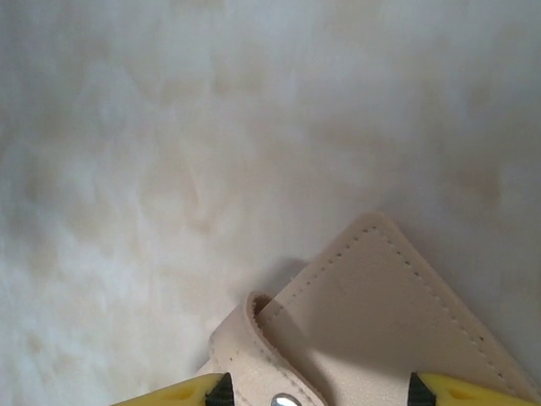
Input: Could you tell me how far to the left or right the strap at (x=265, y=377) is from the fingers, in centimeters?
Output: Left by 1.5 cm.
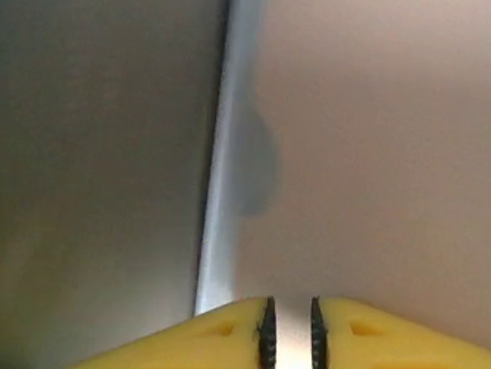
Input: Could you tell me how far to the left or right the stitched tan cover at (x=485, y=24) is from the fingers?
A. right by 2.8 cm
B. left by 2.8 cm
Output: A
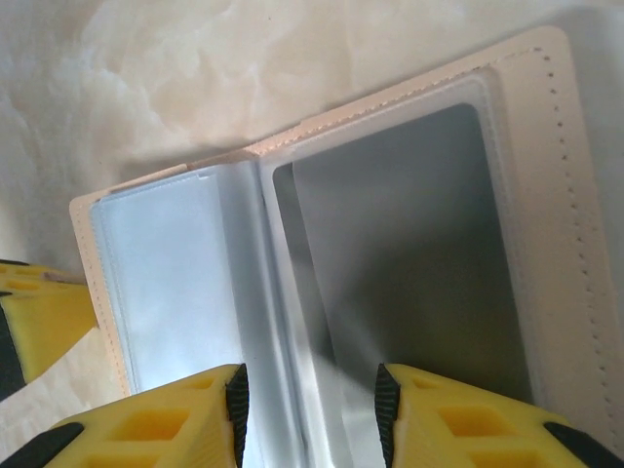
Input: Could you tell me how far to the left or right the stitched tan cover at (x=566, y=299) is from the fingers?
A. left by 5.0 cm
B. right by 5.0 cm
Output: B
